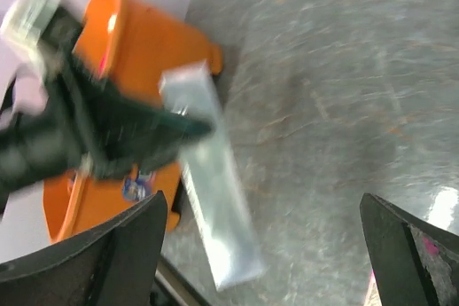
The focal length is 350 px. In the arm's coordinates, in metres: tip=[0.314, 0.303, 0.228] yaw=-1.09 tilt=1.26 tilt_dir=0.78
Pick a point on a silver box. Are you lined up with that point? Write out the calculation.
Silver box: pixel (212, 180)
Where the gripper would land if it went straight down: (431, 226)
Gap right in the picture ≈ -0.107 m
Gap up in the picture ≈ 0.033 m
Picture right, in the arm's axes = (cos(yaw), sin(yaw)) = (cos(-1.09), sin(-1.09)) = (0.462, -0.887)
Picture up, in the arm's axes = (-sin(yaw), cos(yaw)) = (0.887, 0.462)
Move = gap right × picture right + gap up × picture up = -0.107 × (0.462, -0.887) + 0.033 × (0.887, 0.462) = (-0.020, 0.110) m
New position = tip + move = (0.314, 0.303) + (-0.020, 0.110) = (0.294, 0.413) m
Distance to move = √((-0.020)² + 0.110²) = 0.112 m
Lined up (within 0.02 m)? 0.112 ≥ 0.02, so no
